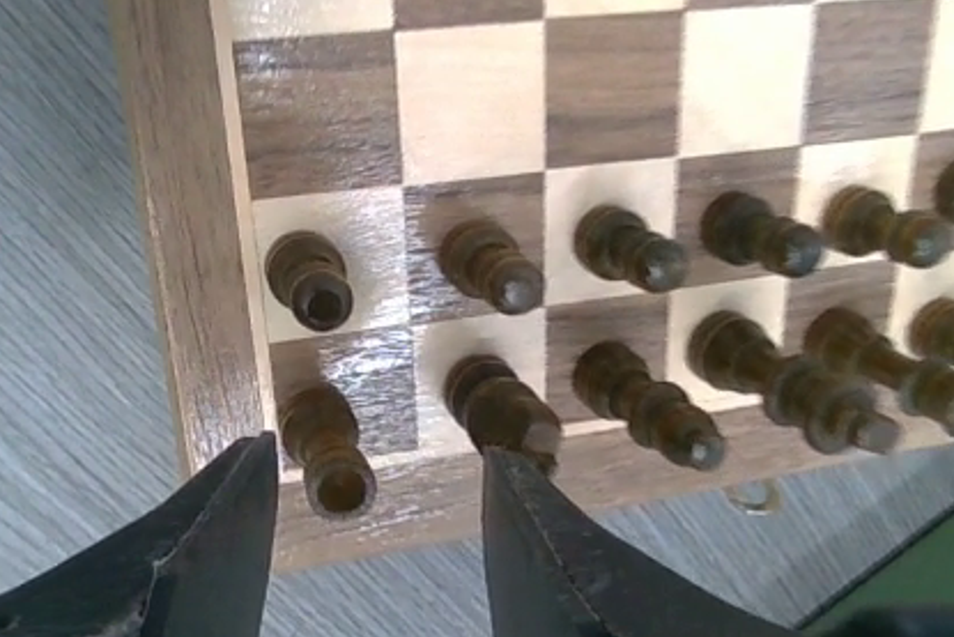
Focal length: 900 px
### How far into the scene is the board at (375, 58), counting from the camera? Answer in a sentence.
Looking through the camera, the board at (375, 58) is about 171mm away.

